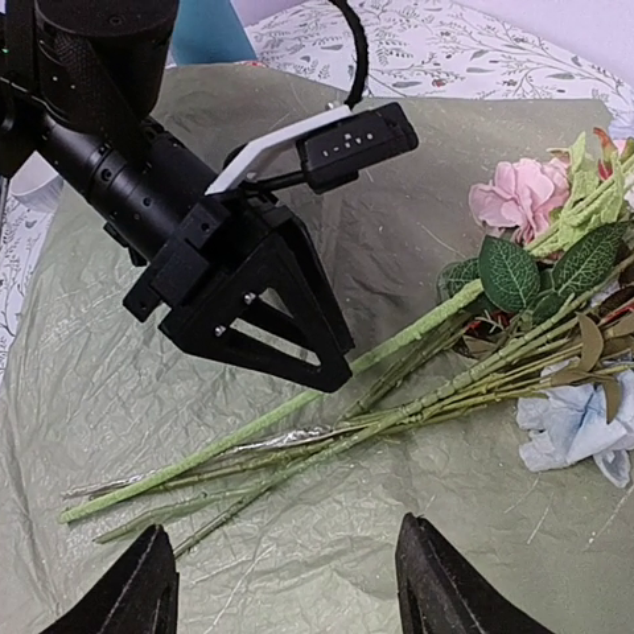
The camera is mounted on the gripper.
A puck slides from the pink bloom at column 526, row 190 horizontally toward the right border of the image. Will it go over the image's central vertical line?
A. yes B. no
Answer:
B
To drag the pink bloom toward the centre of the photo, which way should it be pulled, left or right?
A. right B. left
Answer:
B
